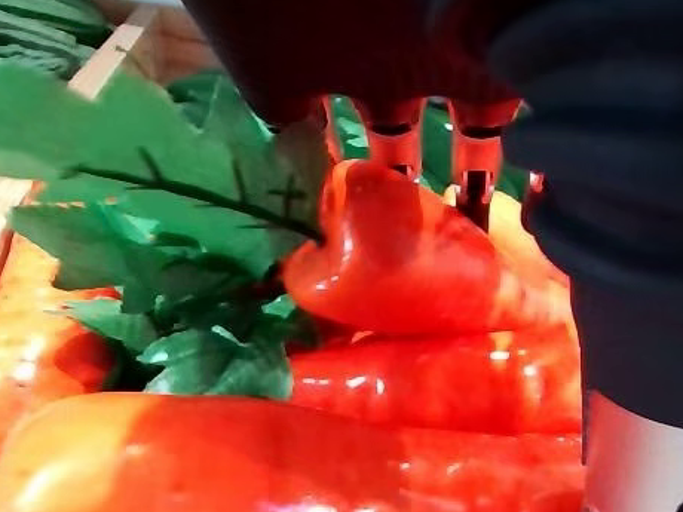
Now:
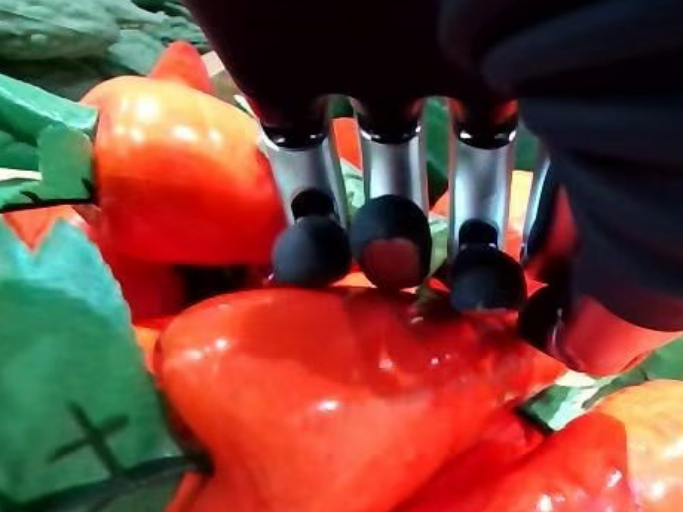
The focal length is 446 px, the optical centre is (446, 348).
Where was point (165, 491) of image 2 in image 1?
on the gripper
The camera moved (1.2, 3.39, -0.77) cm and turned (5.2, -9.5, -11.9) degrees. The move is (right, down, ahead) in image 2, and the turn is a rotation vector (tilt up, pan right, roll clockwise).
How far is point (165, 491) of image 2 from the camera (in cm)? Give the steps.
Same point in image 1: it moves with the camera, so can't triangulate
Depth ≈ 7.2 cm
